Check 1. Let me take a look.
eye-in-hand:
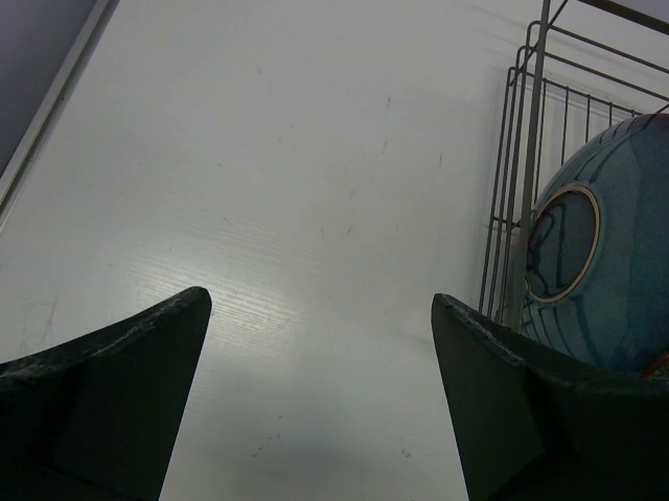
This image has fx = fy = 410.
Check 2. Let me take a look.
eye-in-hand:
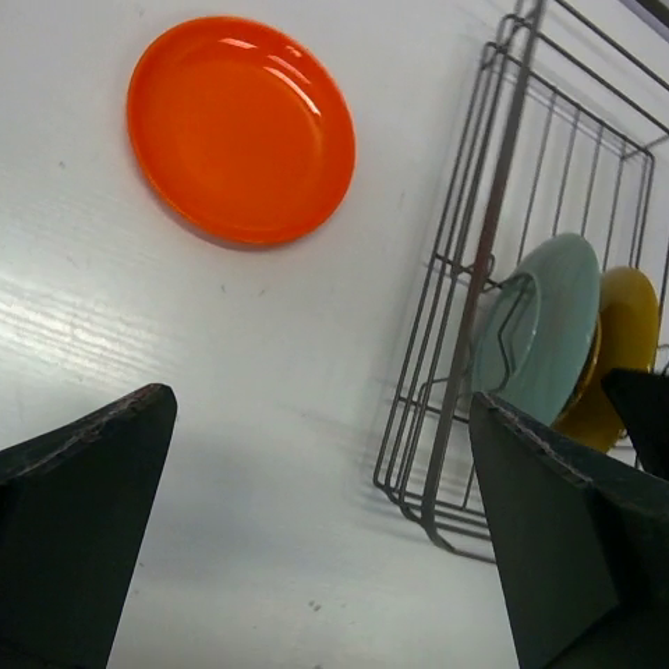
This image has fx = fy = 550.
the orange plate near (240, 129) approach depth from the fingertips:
10 in
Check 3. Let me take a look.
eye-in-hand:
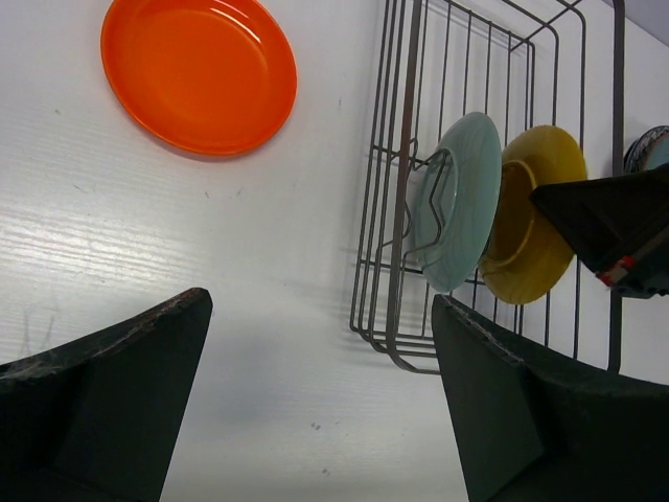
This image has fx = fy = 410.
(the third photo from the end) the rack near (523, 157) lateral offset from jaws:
9 in to the right
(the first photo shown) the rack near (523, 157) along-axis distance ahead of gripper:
12 in
